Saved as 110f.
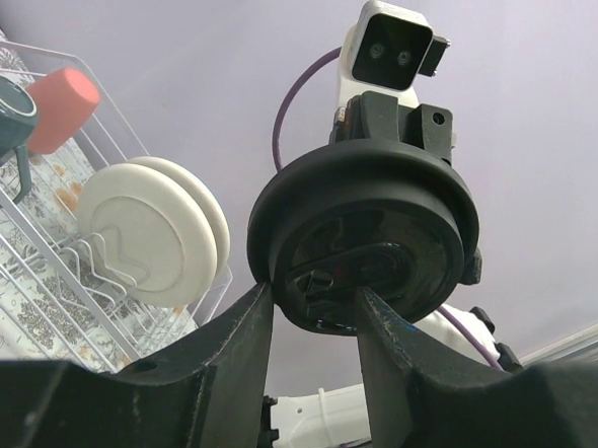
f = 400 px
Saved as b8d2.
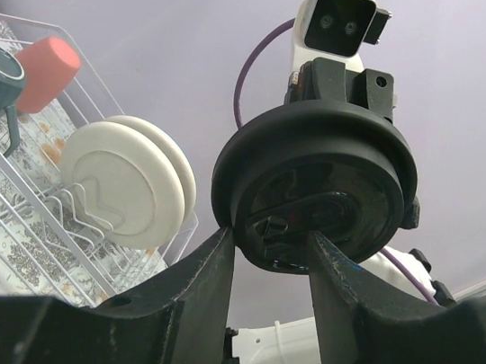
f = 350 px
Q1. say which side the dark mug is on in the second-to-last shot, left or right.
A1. Left

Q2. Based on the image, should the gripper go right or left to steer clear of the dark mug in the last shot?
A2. Right

